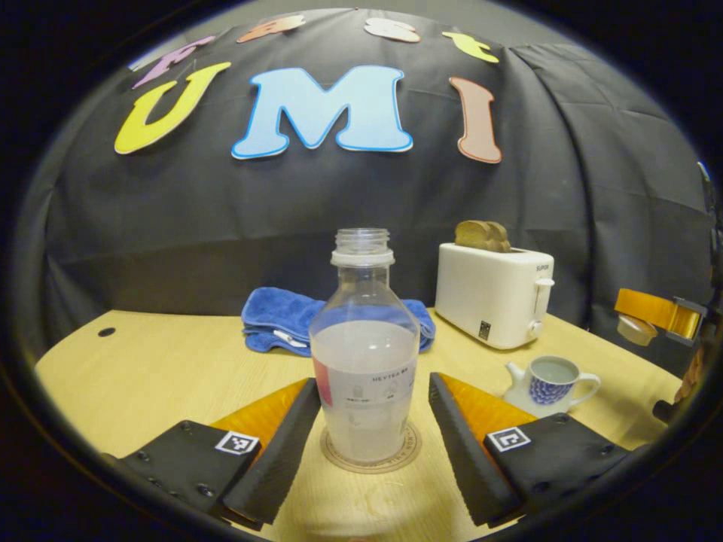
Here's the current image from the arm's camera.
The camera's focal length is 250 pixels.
1. I'd like to know how much farther the folded blue towel @ <276, 324> is than the white teapot @ <551, 384> from where the camera is. (Unit: cm)
roughly 23.2 centimetres
2. I'd like to know how much farther the point at <489, 154> is than the round coaster @ <404, 455> from where the camera is. (Unit: cm)
roughly 30.2 centimetres
3. I'd like to know how much farther the white toaster @ <491, 293> is than the point at <549, 360> from where the camera is. (Unit: cm)
roughly 14.1 centimetres
4. I'd like to know which is nearer the camera: the point at <187, 178> or the point at <319, 391>.
the point at <319, 391>
5. the depth at the point at <261, 256>, in cm?
roughly 46.6 centimetres
6. Is the point at <300, 214> in excess of 20 centimetres from the lens? Return a boolean.
true
7. I need the actual distance from the white teapot @ <551, 384> to the white toaster @ <491, 293>, not the on-screen one. (Unit: cm)
roughly 20.2 centimetres
8. Between the round coaster @ <404, 455> and the point at <319, 391>, what's the distance, in cm?
roughly 12.1 centimetres
